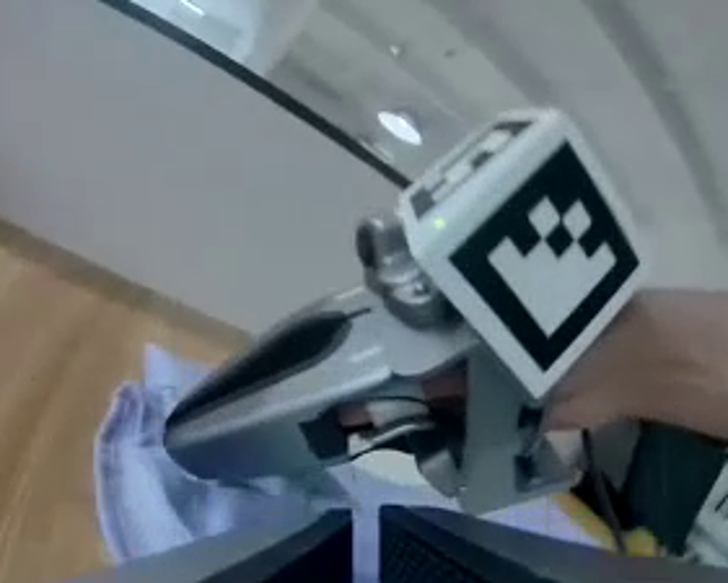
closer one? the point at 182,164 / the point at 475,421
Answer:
The point at 475,421
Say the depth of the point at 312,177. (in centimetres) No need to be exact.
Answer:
Approximately 41 cm
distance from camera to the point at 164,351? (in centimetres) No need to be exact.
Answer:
Approximately 29 cm
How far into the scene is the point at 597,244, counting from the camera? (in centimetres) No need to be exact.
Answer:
Approximately 12 cm
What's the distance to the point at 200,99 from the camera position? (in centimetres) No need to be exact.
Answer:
Approximately 35 cm
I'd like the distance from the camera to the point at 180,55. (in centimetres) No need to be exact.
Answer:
Approximately 33 cm
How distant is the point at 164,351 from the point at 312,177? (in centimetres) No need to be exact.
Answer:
Approximately 23 cm
